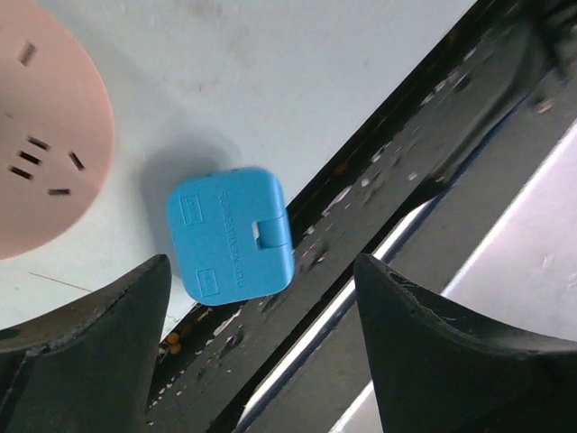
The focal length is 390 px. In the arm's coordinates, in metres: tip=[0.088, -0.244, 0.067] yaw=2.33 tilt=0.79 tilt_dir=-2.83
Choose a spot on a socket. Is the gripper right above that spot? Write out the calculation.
Socket: pixel (6, 180)
Spot straight below the gripper: (228, 239)
Offset right in the image ~ -0.088 m
Offset up in the image ~ 0.032 m
Image right, in the arm's axes = (cos(yaw), sin(yaw)) = (cos(2.33), sin(2.33)) = (-0.688, 0.725)
Image up, in the arm's axes = (-sin(yaw), cos(yaw)) = (-0.725, -0.688)
Move = offset right * image right + offset up * image up = -0.088 * (-0.688, 0.725) + 0.032 * (-0.725, -0.688) = (0.037, -0.086) m
Goal = tip + move = (0.088, -0.244) + (0.037, -0.086) = (0.125, -0.330) m
Length of the move = sqrt(0.037**2 + (-0.086)**2) = 0.094 m
Lined up (within 0.02 m)? 0.094 >= 0.02, so no
